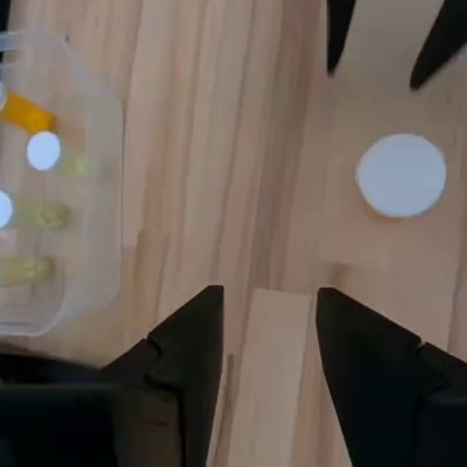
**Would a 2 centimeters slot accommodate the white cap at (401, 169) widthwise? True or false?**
False.

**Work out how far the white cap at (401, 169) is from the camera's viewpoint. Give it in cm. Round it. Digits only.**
22

